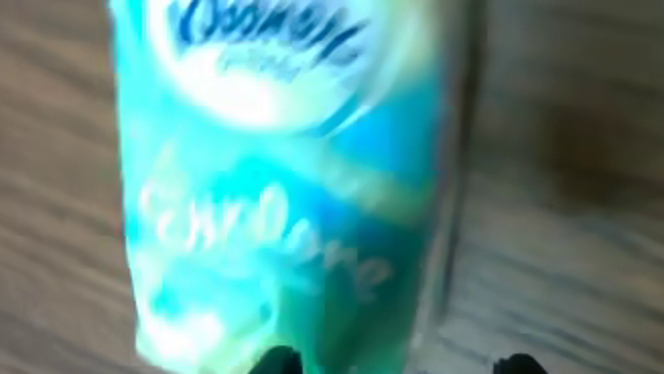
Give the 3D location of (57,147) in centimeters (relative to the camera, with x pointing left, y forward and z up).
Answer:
(5.7, 14.8, 0.9)

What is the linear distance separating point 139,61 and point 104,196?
56 mm

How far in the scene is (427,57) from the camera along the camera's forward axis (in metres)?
0.09

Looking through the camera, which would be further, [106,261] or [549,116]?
[106,261]

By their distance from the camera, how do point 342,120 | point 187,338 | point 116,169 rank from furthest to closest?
point 116,169
point 187,338
point 342,120

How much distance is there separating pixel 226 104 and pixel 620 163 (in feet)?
0.22

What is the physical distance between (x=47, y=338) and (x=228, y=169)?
9.6 cm

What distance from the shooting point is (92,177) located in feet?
0.48

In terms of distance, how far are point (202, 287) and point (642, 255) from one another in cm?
7.5

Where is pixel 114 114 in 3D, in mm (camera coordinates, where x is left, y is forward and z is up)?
(44, 140, 15)

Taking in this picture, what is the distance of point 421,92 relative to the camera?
0.09 metres

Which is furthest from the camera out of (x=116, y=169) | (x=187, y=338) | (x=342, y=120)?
(x=116, y=169)

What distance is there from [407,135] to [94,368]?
11.2 centimetres

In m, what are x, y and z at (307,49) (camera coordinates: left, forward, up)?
(0.003, 0.089, 0.018)

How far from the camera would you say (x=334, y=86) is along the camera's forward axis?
0.293 ft

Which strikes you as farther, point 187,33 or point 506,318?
point 506,318

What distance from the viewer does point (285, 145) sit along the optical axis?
0.09 metres

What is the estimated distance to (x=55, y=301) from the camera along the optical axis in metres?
0.16

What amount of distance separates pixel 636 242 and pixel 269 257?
0.06 m

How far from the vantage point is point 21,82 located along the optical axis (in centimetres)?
14.5

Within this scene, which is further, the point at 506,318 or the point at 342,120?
the point at 506,318

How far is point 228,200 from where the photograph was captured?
0.10 m

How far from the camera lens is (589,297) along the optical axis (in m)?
0.12
